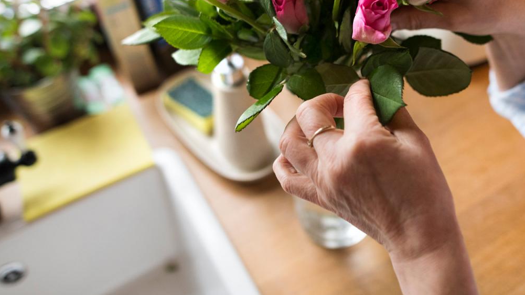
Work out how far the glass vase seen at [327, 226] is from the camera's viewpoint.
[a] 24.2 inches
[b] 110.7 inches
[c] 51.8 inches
[a]
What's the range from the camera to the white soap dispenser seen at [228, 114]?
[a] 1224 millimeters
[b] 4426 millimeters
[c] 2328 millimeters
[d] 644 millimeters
[d]
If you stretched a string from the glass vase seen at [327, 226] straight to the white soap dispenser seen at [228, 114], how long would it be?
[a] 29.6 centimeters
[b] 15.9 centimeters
[b]
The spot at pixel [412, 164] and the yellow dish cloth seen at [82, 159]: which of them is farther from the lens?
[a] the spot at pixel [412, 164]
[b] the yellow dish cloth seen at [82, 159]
[b]
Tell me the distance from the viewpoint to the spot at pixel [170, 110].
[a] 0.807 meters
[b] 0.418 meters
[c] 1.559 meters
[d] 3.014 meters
[a]
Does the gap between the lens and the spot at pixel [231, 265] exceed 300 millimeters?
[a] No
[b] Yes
[b]
